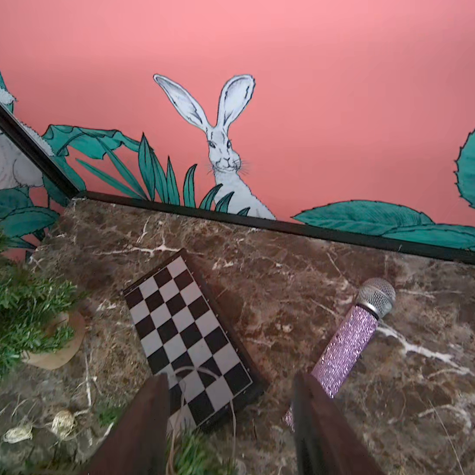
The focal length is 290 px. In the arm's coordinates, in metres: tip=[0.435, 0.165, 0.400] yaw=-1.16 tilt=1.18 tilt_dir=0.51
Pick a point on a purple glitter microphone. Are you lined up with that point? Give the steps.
Purple glitter microphone: at (375, 298)
Going straight down, the gripper lands at: (295, 465)
Offset right in the picture ≈ 0.142 m
Offset up in the picture ≈ 0.177 m
Picture right, in the arm's axes = (cos(yaw), sin(yaw)) = (cos(-1.16), sin(-1.16)) = (0.399, -0.917)
Picture up, in the arm's axes = (-sin(yaw), cos(yaw)) = (0.917, 0.399)
Move = offset right * picture right + offset up * picture up = 0.142 * (0.399, -0.917) + 0.177 * (0.917, 0.399) = (0.219, -0.060) m
Target = tip + move = (0.435, 0.165) + (0.219, -0.060) = (0.654, 0.105) m
Distance to move = sqrt(0.219^2 + (-0.060)^2) = 0.227 m
Lined up (within 0.02 m)? 0.227 >= 0.02, so no
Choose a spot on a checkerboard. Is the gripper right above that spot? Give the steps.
Checkerboard: at (184, 334)
Going straight down, the gripper lands at: (295, 465)
Offset right in the picture ≈ -0.157 m
Offset up in the picture ≈ 0.160 m
Picture right, in the arm's axes = (cos(yaw), sin(yaw)) = (cos(-1.16), sin(-1.16)) = (0.399, -0.917)
Picture up, in the arm's axes = (-sin(yaw), cos(yaw)) = (0.917, 0.399)
Move = offset right * picture right + offset up * picture up = -0.157 * (0.399, -0.917) + 0.160 * (0.917, 0.399) = (0.084, 0.208) m
Target = tip + move = (0.435, 0.165) + (0.084, 0.208) = (0.519, 0.373) m
Distance to move = sqrt(0.084^2 + 0.208^2) = 0.224 m
Lined up (within 0.02 m)? 0.224 >= 0.02, so no
